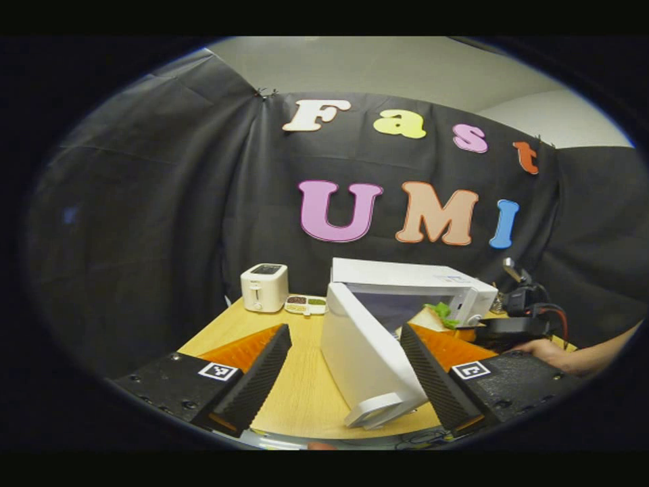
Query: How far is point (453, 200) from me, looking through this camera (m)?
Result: 0.737
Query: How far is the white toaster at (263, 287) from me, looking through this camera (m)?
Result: 0.627
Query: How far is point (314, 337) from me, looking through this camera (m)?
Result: 0.569
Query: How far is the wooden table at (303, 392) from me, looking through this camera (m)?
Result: 0.339
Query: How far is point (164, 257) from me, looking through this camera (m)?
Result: 0.579
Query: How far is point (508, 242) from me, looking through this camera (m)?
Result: 0.703
